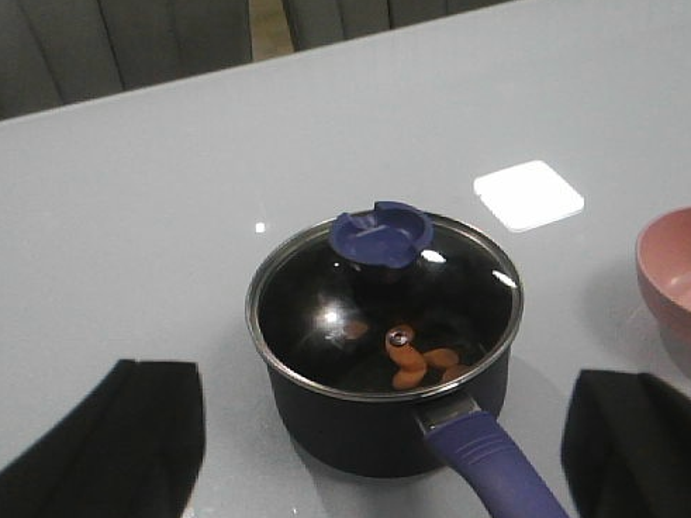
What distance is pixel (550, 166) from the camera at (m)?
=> The depth is 0.670 m.
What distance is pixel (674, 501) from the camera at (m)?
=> The depth is 0.078 m.
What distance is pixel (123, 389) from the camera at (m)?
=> The depth is 0.097 m.
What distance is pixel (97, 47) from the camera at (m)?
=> The depth is 1.272 m.
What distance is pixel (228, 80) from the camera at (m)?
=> The depth is 0.878 m.
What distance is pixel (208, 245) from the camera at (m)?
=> The depth is 0.626 m.
